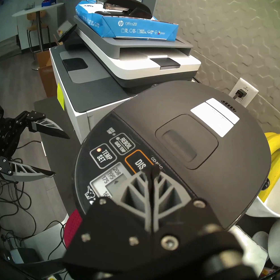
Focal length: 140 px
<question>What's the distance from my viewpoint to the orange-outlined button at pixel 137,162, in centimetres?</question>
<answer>12.5 centimetres</answer>
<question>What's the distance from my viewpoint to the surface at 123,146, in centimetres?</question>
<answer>13.4 centimetres</answer>
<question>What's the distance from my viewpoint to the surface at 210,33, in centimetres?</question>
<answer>41.1 centimetres</answer>
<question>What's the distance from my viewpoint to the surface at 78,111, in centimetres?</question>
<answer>29.1 centimetres</answer>
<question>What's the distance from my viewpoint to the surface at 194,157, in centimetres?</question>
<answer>13.3 centimetres</answer>
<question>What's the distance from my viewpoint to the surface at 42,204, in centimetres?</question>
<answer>107.2 centimetres</answer>
